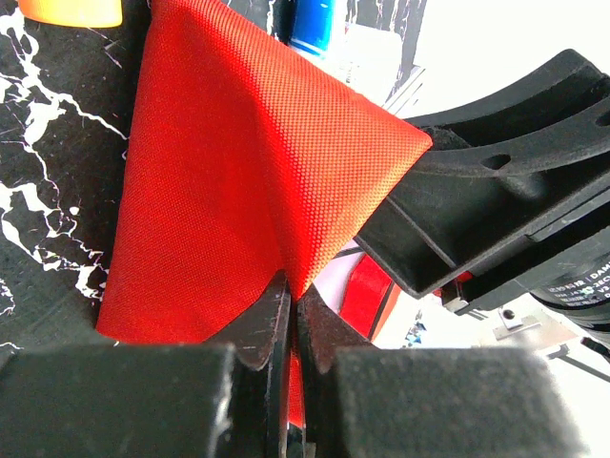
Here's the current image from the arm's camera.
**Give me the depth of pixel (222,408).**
34 millimeters

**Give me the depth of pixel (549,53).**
484 millimeters

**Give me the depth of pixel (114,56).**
158 millimeters

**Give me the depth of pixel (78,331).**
207 millimeters

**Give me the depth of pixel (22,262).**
161 millimeters

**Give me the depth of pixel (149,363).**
33 millimeters

